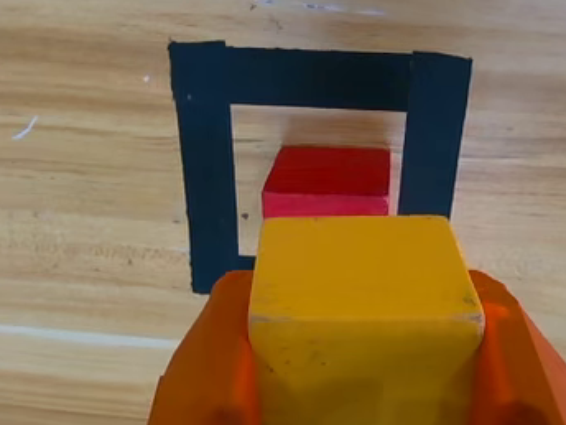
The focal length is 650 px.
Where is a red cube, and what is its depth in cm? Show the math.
Pixel: (315, 182)
Opposite edges: (267, 182), (389, 182)
Apparent size = 389 − 267 = 122 px
Physical size ≈ 3.9 cm
Depth = focal length × physical size ÷ apparent size = 650 × 3.9 ÷ 122 = 20.8 cm
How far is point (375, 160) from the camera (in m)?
0.223
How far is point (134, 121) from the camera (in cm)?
23.5
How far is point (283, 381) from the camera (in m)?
0.122
